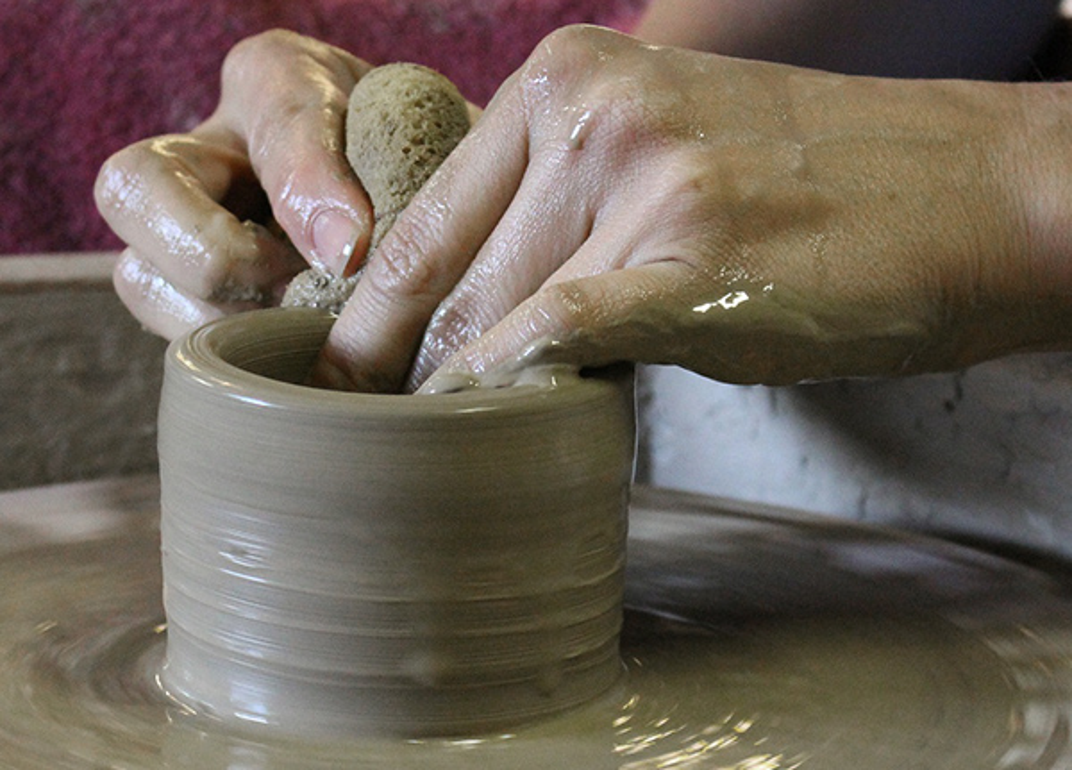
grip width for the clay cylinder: 0.11 m.
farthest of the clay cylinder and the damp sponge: The damp sponge.
